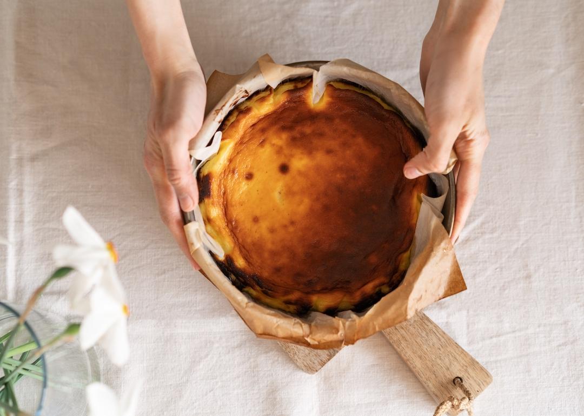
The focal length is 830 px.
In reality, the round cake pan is 20.5 centimetres wide.
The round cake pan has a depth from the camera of 64.4 centimetres.
